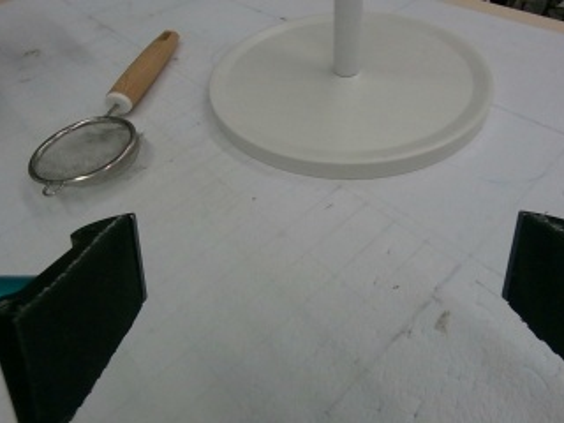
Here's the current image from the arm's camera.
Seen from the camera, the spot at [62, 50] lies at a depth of 378mm.
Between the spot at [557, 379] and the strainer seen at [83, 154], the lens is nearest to the spot at [557, 379].
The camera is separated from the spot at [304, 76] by 291mm.
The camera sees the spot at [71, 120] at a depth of 296mm.
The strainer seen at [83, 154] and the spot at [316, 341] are 207mm apart.
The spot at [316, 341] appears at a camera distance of 168mm.
